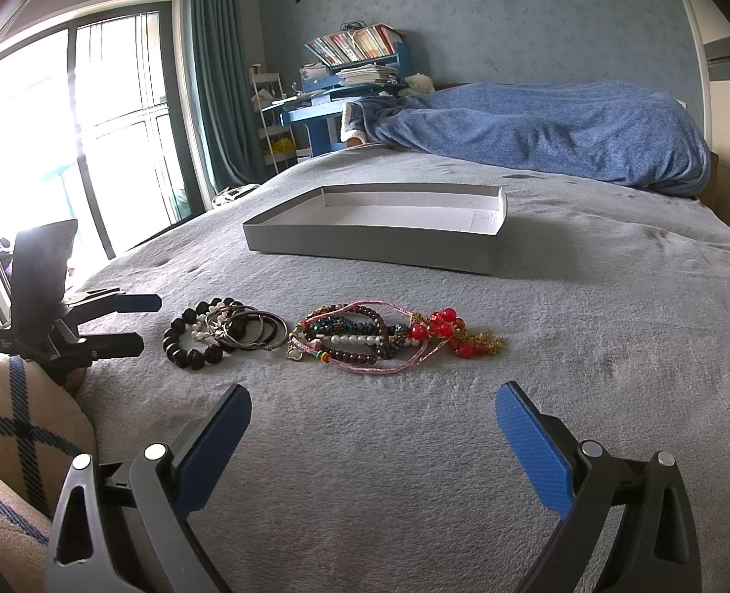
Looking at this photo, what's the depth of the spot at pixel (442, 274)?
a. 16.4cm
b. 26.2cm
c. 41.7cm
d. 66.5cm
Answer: b
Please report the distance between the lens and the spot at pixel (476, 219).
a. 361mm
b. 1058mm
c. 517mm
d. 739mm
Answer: a
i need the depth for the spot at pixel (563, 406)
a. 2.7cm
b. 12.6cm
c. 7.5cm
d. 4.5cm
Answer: b
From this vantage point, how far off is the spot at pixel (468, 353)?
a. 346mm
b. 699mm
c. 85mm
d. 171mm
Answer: d
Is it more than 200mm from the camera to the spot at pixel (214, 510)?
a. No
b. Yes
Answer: a
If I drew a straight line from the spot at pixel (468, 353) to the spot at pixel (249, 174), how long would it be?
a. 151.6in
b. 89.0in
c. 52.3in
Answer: b
